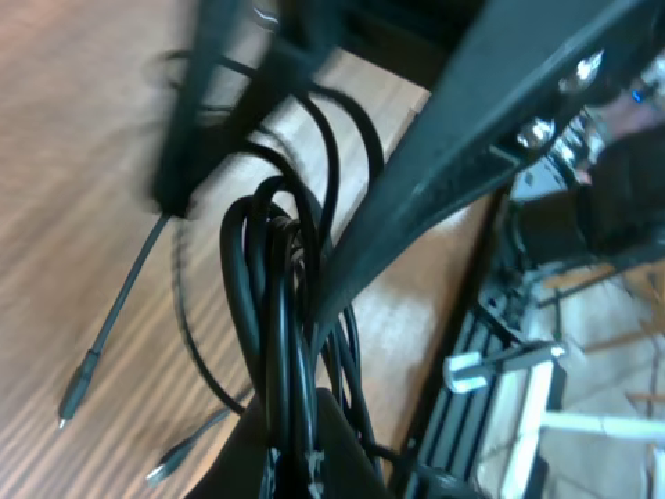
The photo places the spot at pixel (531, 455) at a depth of one hundred sixty-seven centimetres.
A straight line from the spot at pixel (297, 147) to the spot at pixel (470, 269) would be nineteen centimetres long.
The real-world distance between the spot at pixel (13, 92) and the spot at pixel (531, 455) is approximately one hundred eighty-eight centimetres.
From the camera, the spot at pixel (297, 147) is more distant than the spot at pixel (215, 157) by twenty-two centimetres.
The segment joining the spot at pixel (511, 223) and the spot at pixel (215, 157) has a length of thirty-five centimetres.
